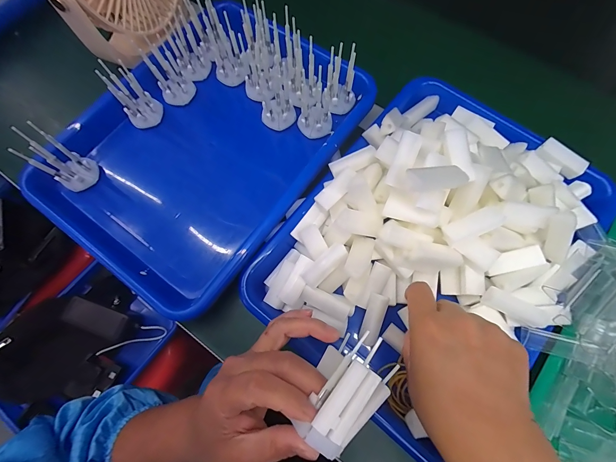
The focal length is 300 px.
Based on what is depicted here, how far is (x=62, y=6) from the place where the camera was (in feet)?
0.972

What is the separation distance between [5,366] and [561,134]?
1052 mm

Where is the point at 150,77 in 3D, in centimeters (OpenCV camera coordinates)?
(-18.2, -17.7, 34.1)

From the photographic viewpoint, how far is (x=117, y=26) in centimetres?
33.5

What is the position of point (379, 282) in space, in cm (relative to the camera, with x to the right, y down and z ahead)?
(6.9, 4.9, 28.5)

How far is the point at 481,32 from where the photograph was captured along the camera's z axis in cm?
45.3

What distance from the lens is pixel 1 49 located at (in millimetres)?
387

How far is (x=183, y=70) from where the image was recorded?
13.62 inches

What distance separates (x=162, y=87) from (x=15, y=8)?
27.9cm

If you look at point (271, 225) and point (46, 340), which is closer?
point (271, 225)

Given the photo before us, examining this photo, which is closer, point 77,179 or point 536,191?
point 536,191

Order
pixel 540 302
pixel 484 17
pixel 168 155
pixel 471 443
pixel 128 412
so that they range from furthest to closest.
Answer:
pixel 484 17
pixel 168 155
pixel 128 412
pixel 540 302
pixel 471 443

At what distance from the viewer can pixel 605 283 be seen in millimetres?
244

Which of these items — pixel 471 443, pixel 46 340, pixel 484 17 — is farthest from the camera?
pixel 46 340

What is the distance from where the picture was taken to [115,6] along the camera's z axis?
1.057ft

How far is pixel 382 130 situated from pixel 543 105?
33.4 cm

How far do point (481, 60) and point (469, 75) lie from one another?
0.025 m

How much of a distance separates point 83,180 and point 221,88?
19.0 cm

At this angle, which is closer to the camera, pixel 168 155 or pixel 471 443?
pixel 471 443

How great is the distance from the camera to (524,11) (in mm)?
425

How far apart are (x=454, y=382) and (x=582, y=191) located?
0.245 meters

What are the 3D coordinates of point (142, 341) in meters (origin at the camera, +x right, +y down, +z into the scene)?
(-0.336, 0.225, 0.601)

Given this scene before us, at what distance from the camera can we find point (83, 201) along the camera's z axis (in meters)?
0.326
